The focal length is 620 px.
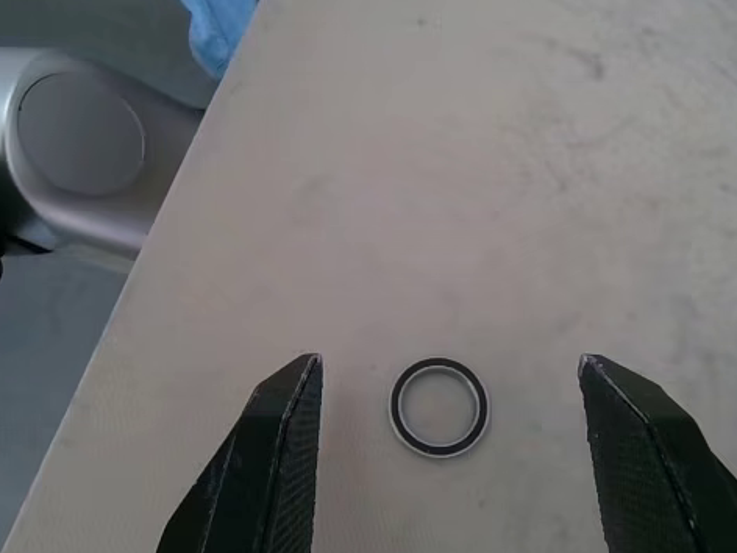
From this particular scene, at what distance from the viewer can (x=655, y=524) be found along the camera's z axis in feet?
0.238

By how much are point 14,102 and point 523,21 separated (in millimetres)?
206

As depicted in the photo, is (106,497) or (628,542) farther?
(106,497)

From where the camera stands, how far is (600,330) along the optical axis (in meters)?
0.131

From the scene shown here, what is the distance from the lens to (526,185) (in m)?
0.145

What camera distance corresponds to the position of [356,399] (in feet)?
0.403

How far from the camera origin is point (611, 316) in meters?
0.132

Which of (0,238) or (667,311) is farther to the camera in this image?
(0,238)

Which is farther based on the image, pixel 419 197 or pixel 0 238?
pixel 0 238

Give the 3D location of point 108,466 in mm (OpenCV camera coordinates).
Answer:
(-49, 36, 116)

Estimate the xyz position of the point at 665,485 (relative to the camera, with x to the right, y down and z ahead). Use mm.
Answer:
(35, 25, 71)

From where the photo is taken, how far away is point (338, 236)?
0.137 m

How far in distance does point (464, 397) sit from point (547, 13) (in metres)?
0.109

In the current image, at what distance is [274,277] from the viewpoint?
0.133 m

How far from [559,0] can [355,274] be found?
100mm

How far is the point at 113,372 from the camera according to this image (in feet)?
0.403

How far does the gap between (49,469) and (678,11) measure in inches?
7.50
